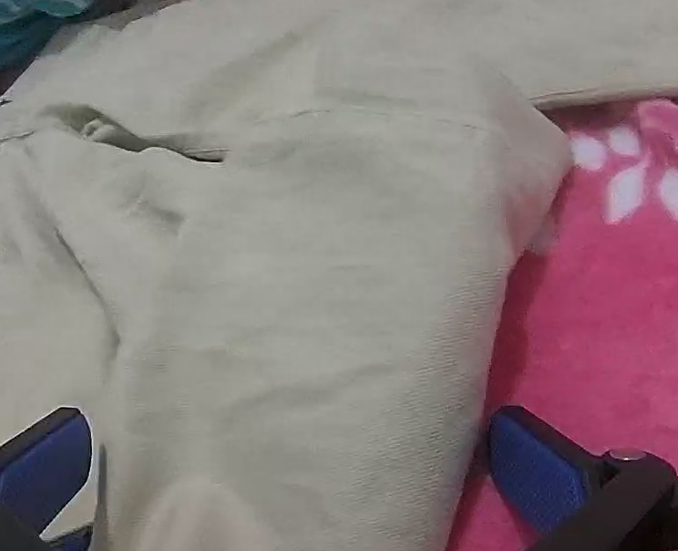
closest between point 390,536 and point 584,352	Point 390,536.
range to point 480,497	5.1 inches.
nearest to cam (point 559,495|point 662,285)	Point 559,495.
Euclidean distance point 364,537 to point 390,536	0.2 inches.
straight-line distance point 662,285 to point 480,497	3.1 inches.
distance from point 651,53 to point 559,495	7.3 inches.
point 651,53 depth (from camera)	8.8 inches.
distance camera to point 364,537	4.6 inches.
